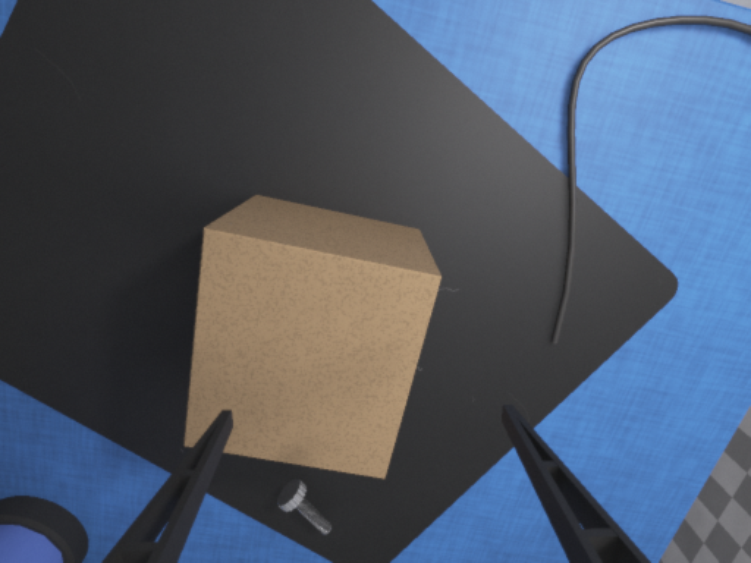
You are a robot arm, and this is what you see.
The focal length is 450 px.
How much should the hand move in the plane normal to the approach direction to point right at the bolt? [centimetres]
left: 5.4 centimeters, down: 18.4 centimeters
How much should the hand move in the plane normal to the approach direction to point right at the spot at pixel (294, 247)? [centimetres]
left: 3.1 centimeters, up: 3.5 centimeters
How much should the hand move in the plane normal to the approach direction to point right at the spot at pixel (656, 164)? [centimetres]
right: 18.8 centimeters, up: 6.5 centimeters
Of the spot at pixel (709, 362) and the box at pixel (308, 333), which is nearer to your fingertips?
the box
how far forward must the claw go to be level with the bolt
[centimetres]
15.8 centimeters
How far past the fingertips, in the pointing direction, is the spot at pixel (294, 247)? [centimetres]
7.6 centimeters
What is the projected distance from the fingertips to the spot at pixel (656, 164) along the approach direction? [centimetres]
17.0 centimeters
